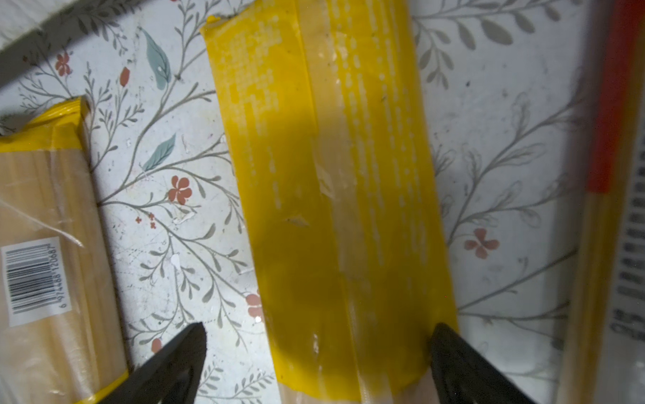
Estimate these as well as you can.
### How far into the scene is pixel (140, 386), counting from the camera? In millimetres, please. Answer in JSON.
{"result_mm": 60}

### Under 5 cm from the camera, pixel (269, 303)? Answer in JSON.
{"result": false}

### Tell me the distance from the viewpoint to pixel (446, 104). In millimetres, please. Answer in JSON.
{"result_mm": 101}

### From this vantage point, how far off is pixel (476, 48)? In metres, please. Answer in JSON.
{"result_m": 0.097}

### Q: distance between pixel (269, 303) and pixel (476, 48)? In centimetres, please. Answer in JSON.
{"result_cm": 12.8}

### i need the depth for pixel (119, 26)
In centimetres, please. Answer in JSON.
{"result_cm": 13.0}

